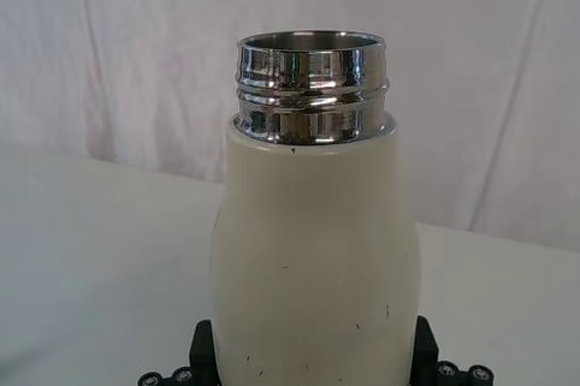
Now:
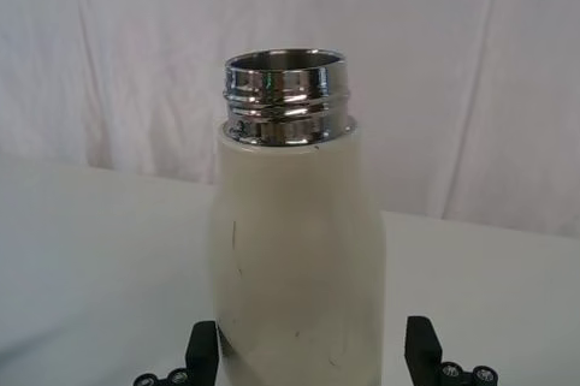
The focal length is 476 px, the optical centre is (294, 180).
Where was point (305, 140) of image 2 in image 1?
moved
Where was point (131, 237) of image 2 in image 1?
[131, 240]
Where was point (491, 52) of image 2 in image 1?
[535, 50]
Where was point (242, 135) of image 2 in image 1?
moved
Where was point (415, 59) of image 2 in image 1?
[449, 55]
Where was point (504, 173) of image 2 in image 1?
[541, 185]
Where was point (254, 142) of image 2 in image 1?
moved
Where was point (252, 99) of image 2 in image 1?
moved
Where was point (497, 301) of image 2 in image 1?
[538, 333]
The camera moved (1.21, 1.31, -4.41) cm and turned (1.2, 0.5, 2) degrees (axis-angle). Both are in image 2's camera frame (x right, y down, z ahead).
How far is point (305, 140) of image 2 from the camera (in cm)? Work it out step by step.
In image 1: it moved, so can't triangulate
Depth by eye ≈ 14.5 cm
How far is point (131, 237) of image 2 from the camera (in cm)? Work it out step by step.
In image 1: (131, 240)
Lens distortion: small
Corrected for the turn = (131, 240) rotated by (-1.2, -0.5, -2) degrees = (128, 256)
Disparity in y = 256 - 237 = 19 px
Pixels from centre = 256 - 180 = 76 px
Depth = (focal length · move down - pixels from centre · move ahead) / disparity = (476 · 1.31 - 76 · (-4.41)) / 19 = (623.56 - (-335.16)) / 19 = 958.72 / 19 = 50.5 cm
